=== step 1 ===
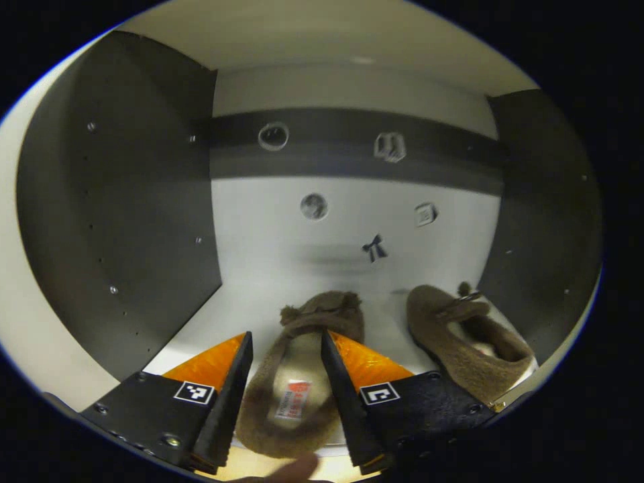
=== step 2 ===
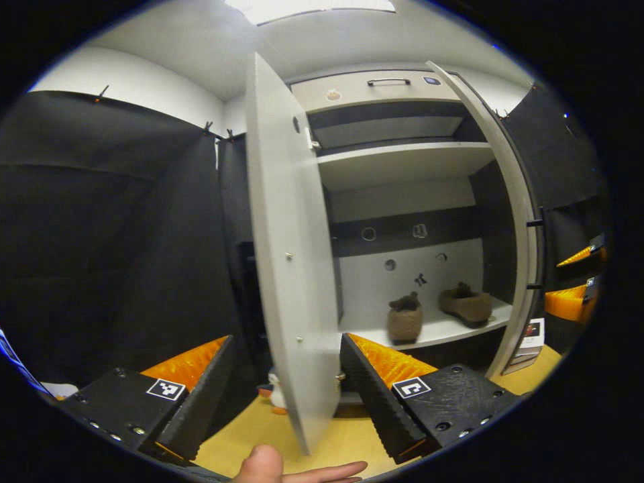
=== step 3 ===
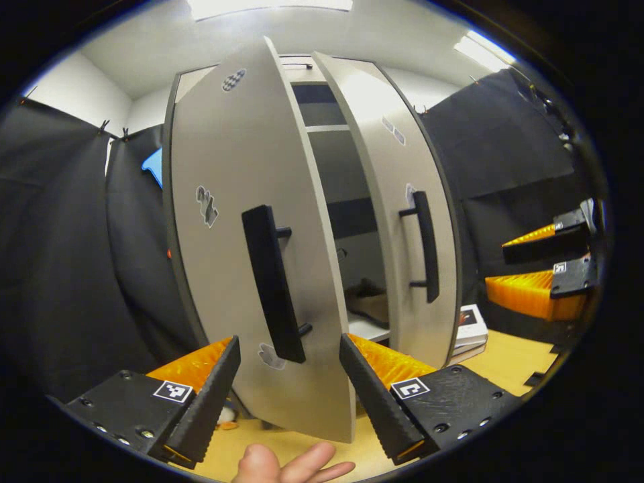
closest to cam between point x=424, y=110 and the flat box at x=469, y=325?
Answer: The flat box at x=469, y=325.
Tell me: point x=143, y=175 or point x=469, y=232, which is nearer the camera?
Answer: Point x=143, y=175.
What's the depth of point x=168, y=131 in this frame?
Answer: 0.251 m.
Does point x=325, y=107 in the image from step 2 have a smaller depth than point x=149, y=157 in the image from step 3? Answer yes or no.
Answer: Yes.
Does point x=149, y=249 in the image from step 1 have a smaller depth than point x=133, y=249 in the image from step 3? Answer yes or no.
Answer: Yes.
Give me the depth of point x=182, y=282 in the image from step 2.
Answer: 0.653 m.
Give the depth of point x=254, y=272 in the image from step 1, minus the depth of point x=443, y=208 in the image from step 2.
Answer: -0.245 m.
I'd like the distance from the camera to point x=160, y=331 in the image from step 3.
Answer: 0.603 m.
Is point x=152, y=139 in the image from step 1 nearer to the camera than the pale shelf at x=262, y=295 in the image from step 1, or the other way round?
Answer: Point x=152, y=139 in the image from step 1.
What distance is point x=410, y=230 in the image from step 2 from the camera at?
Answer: 0.656 m.
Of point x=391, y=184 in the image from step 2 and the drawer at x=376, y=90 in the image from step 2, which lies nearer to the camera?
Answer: The drawer at x=376, y=90 in the image from step 2.
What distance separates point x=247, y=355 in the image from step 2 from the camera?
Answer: 0.858 m.
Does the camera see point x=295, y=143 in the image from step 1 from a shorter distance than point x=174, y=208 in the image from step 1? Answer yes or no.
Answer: No.
